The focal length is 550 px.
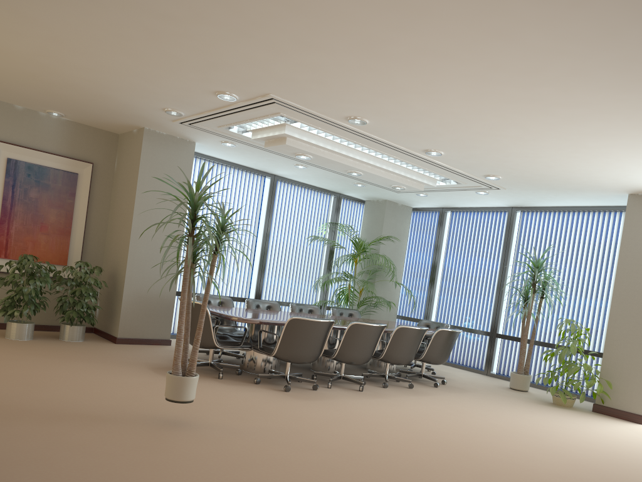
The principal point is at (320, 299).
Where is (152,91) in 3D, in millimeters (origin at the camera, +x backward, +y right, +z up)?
(-5946, -1817, 2241)

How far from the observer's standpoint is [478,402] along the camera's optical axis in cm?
717

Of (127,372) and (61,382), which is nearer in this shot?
(61,382)

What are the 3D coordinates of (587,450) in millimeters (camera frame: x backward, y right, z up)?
(-5398, 2605, -1473)

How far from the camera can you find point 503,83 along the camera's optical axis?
14.4 ft

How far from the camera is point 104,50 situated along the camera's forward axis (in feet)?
16.2

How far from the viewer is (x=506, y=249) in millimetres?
9853

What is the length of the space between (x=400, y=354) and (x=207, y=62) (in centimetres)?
422

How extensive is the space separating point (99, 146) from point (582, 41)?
682 cm

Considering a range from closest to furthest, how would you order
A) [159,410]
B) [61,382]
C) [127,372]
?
[159,410] < [61,382] < [127,372]

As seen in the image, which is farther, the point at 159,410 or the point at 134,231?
the point at 134,231

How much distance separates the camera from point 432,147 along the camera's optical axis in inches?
260

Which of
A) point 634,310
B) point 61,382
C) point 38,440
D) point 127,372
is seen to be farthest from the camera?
point 634,310

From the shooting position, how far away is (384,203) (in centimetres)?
1101

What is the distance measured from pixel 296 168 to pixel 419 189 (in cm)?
208

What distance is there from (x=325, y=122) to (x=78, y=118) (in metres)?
3.80

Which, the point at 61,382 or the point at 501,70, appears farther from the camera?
the point at 61,382

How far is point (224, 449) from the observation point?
12.9ft

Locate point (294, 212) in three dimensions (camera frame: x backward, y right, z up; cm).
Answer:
(-1051, -51, 166)

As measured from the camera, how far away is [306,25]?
3.88 metres

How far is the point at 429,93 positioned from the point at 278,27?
1.55 metres

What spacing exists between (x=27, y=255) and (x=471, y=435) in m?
5.87

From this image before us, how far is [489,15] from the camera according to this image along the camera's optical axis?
3399 mm
